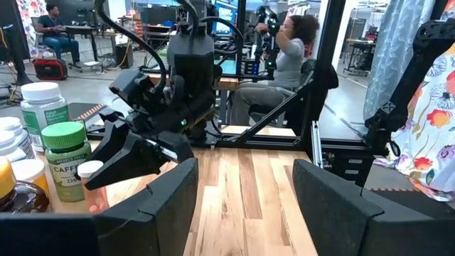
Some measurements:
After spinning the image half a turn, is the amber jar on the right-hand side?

yes

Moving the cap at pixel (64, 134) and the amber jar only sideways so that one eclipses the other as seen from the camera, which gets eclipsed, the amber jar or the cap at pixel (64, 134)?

the cap

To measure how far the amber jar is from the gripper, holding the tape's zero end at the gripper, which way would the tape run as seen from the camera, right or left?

left

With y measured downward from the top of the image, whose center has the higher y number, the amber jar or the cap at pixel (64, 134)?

the amber jar

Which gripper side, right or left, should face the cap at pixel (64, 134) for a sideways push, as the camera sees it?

left

